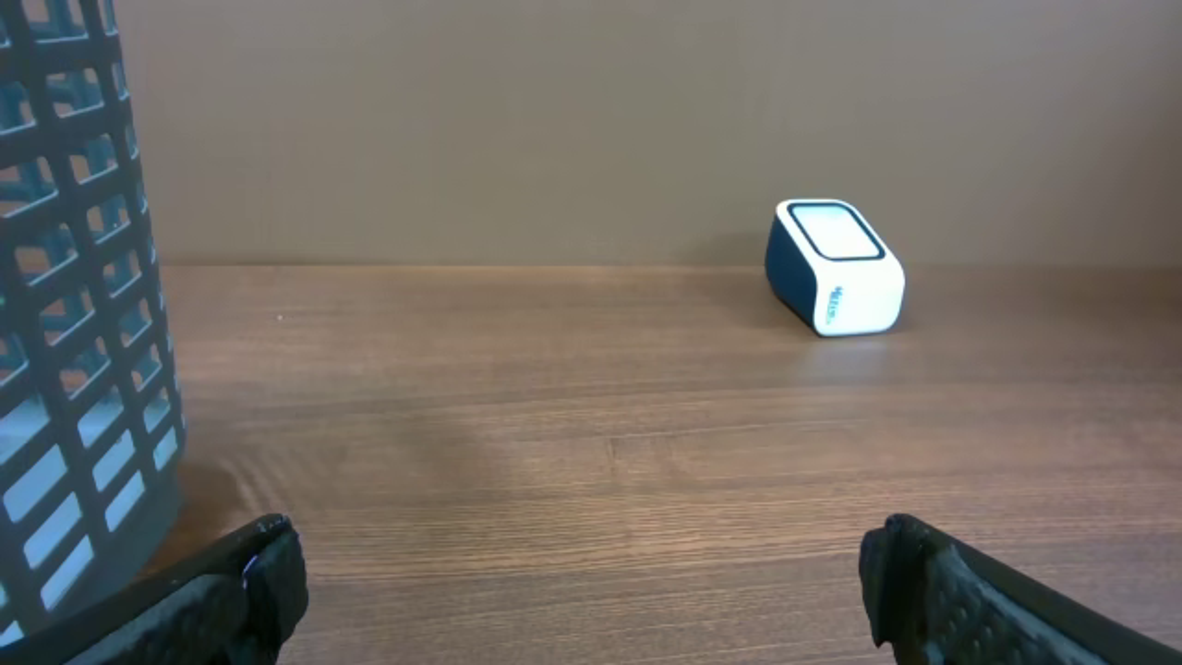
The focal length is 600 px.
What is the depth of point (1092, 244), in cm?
70.8
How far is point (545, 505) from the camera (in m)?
0.338
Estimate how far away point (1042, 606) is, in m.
0.064
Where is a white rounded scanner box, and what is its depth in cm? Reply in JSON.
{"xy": [835, 270], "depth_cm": 50.6}
